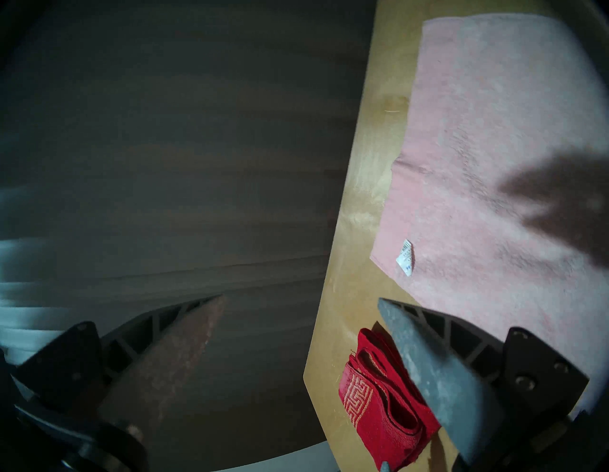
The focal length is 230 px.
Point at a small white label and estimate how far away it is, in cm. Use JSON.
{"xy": [405, 259], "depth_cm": 29.2}
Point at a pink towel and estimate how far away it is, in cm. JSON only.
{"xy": [498, 195], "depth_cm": 18.4}
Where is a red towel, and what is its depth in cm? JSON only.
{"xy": [390, 415], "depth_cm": 27.4}
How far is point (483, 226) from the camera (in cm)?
19.9
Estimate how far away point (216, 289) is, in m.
1.146
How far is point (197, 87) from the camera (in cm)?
68.3
